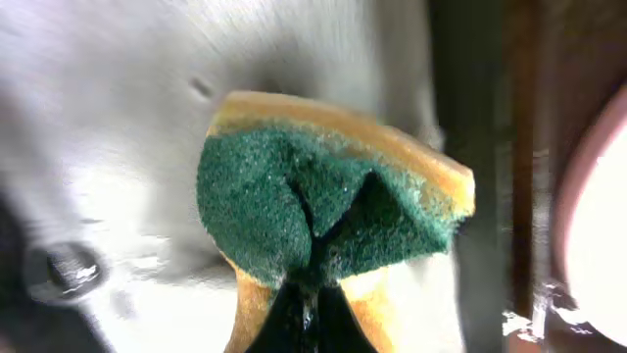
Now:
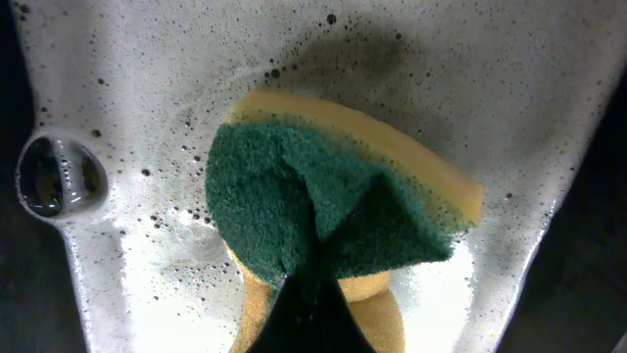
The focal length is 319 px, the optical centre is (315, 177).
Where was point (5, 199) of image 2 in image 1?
[33, 299]
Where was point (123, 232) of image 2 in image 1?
[127, 294]
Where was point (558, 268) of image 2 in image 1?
hidden
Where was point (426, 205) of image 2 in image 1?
moved
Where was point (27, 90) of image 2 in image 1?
[20, 219]
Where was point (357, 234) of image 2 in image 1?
moved
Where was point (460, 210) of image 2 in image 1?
moved
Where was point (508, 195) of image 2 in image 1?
hidden
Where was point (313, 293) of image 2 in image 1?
on the gripper
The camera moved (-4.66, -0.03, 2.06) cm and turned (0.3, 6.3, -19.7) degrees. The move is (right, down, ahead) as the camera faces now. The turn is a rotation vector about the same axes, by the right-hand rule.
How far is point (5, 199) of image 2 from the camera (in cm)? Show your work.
Match in image 1: (33, 299)
Lens distortion: small
Without the rotation = (33, 299) rotated by (-0.3, -6.3, 19.7) degrees = (-66, 195)
Disparity in x = -66 - 5 = -71 px
Pixels from centre = -66 - 315 = -381 px
Depth = (focal length × move right - pixels from centre × move ahead) / disparity = (319 × (-4.66) - (-381) × 2.06) / (-71) = (-1486.54 - (-784.86)) / (-71) = -701.68 / (-71) = 9.9 cm
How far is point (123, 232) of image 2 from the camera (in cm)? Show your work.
Match in image 1: (127, 294)
Lens distortion: small
Without the rotation = (127, 294) rotated by (-0.3, -6.3, 19.7) degrees = (44, 223)
Disparity in x = 44 - 123 = -79 px
Pixels from centre = 44 - 315 = -271 px
Depth = (focal length × move right - pixels from centre × move ahead) / disparity = (319 × (-4.66) - (-271) × 2.06) / (-79) = (-1486.54 - (-558.26)) / (-79) = -928.28 / (-79) = 11.8 cm
